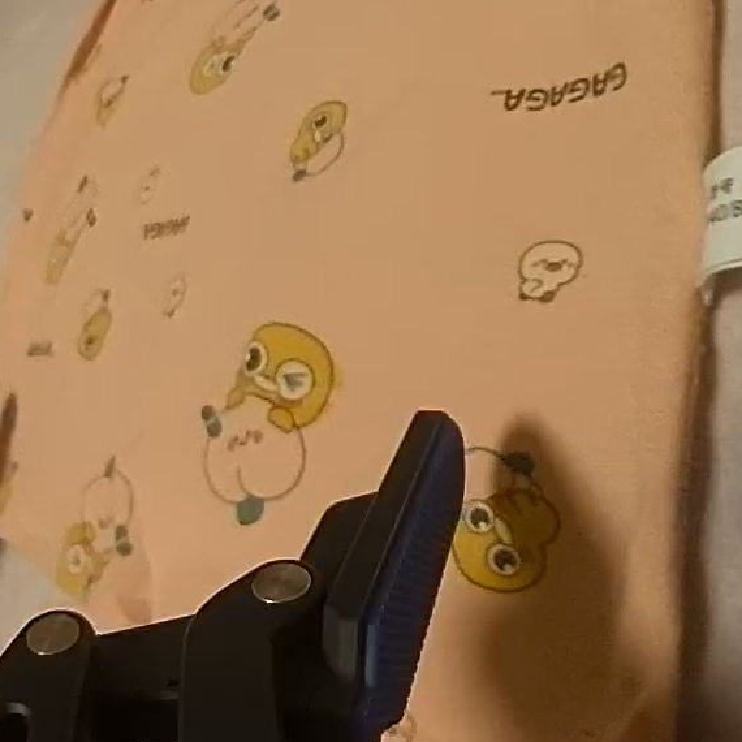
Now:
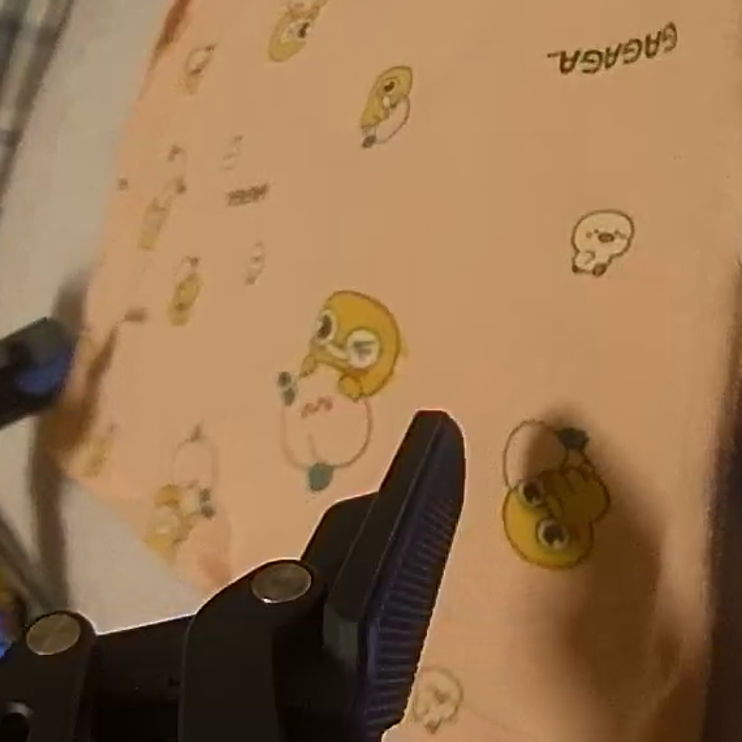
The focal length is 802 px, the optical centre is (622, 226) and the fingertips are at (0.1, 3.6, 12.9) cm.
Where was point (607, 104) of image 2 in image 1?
[553, 139]
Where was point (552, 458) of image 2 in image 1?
[498, 482]
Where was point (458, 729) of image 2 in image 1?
out of view
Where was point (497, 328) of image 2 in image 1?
[441, 356]
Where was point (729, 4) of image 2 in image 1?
[678, 45]
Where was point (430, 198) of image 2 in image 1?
[366, 230]
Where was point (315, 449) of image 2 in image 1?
[243, 483]
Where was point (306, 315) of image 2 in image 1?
[232, 348]
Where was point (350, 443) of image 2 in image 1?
[282, 475]
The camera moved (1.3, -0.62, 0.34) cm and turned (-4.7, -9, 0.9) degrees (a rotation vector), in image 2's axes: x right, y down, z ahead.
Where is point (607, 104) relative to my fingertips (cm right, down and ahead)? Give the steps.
In image 1: (553, 139)
Lens distortion: small
Corrected for the turn = (553, 139) rotated by (4.7, 9, -0.9) degrees = (677, 72)
Shift in x = 677 - 607 = 70 px
Pixels from centre = 677 - 622 = 55 px
Depth = (focal length * move right - pixels from centre * move ahead) / shift = (802 * 1.3 - 55 * 0.34) / 70 = (1042.6 - 18.7) / 70 = 1023.9 / 70 = 14.6 cm
Right of the camera = (x - centre x) * depth / focal length = (607 - 622) * 14.6 / 802 = -0.3 cm
Down from the camera = (y - centre y) * depth / focal length = (104 - 226) * 14.6 / 802 = -2.2 cm
Offset = (right, down, depth) - fingertips = (-0.3, -2.2, 14.6) - (0.1, 3.6, 12.9) = (-0.4, -5.8, 1.7) cm
Between the fingers? no
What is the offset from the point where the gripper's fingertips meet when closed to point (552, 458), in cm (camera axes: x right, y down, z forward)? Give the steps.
In image 1: (498, 482)
Lens distortion: small
Corrected for the turn = (498, 482) rotated by (4.7, 9, -0.9) degrees = (630, 410)
Shift in x = 630 - 552 = 78 px
Pixels from centre = 630 - 622 = 8 px
Depth = (focal length * move right - pixels from centre * move ahead) / shift = (802 * 1.3 - 8 * 0.34) / 78 = (1042.6 - 2.72) / 78 = 1039.88 / 78 = 13.3 cm
Right of the camera: about -1.2 cm
Down from the camera: about 4.0 cm
Offset = (right, down, depth) - fingertips = (-1.2, 4.0, 13.3) - (0.1, 3.6, 12.9) = (-1.3, 0.4, 0.4) cm
Between the fingers? yes
